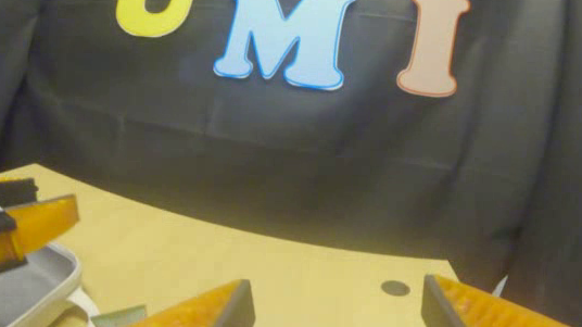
How much distance separates the camera from the spot at 536,161 in mm? -> 677mm.
Need depth of the spot at 466,153 from the camera. Measure in mm. -> 743mm.
Which of the spot at 109,298 or the spot at 261,181 is the shorter distance from the camera? -> The spot at 109,298.
Between the spot at 466,153 and the spot at 536,161, what's the distance in mm? -> 188mm.
Looking at this photo, what's the depth of the spot at 416,241 in mm? -> 815mm.
